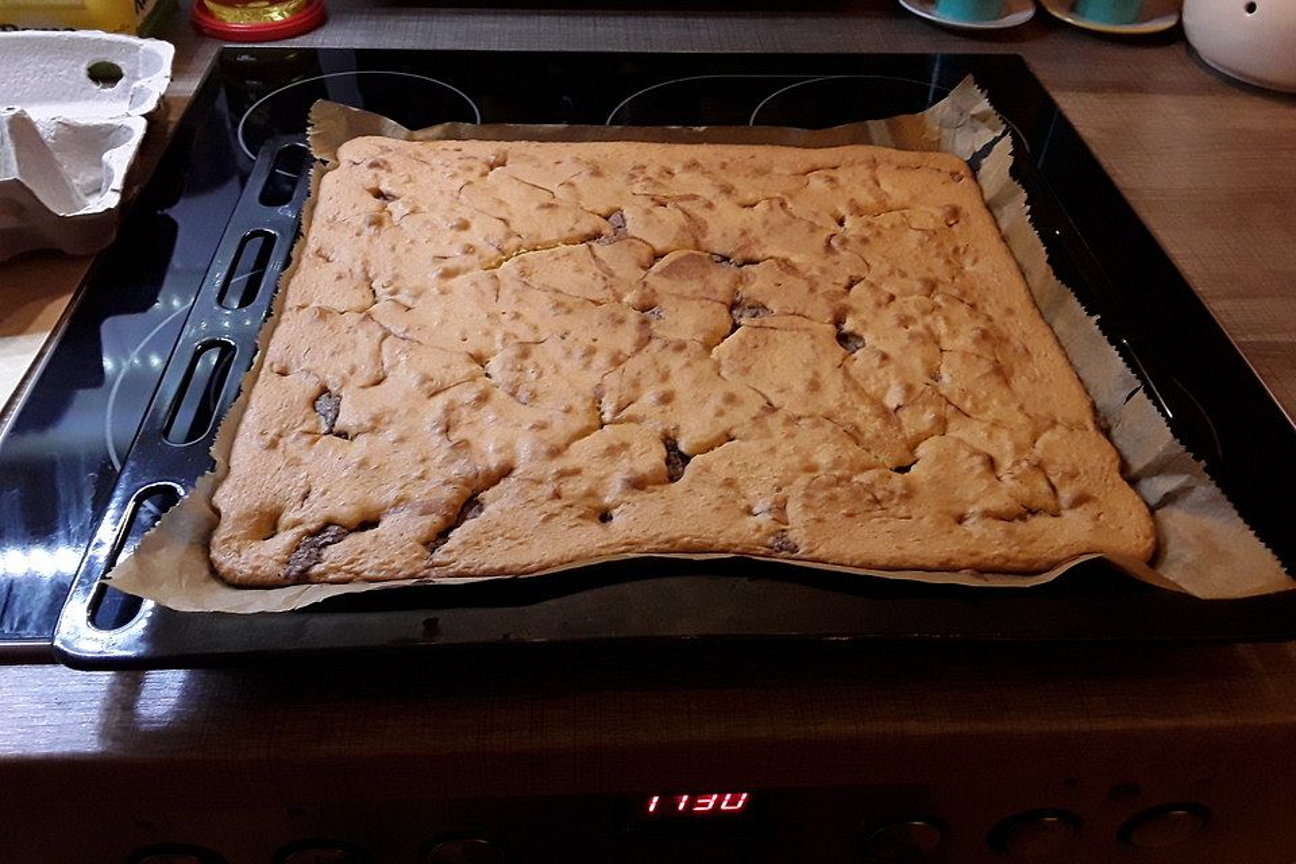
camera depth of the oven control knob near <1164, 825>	560 mm
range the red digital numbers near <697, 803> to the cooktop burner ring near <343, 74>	538 mm
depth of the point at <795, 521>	574 mm
